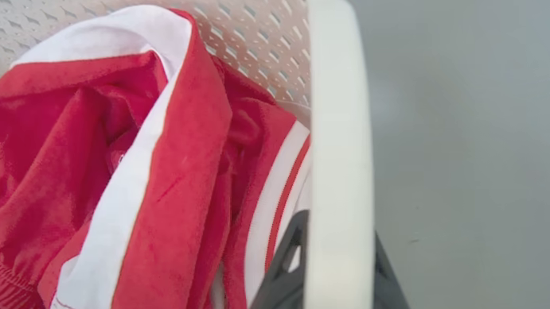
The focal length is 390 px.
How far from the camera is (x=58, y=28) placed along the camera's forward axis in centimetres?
22.7

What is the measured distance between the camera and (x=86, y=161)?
0.212 m

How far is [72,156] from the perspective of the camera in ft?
0.680

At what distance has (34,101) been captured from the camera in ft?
0.718

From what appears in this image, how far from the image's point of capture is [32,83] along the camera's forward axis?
214 millimetres

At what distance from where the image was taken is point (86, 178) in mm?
214

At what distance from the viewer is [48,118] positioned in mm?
220

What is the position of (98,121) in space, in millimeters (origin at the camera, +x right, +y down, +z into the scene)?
(-89, -16, 216)

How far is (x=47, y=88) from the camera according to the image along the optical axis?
0.697ft

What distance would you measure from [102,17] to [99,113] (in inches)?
1.85

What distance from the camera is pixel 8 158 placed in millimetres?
218

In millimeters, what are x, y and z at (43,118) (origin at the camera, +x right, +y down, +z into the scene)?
(-119, -18, 220)

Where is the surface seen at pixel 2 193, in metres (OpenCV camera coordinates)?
(-0.137, 0.020, 0.215)
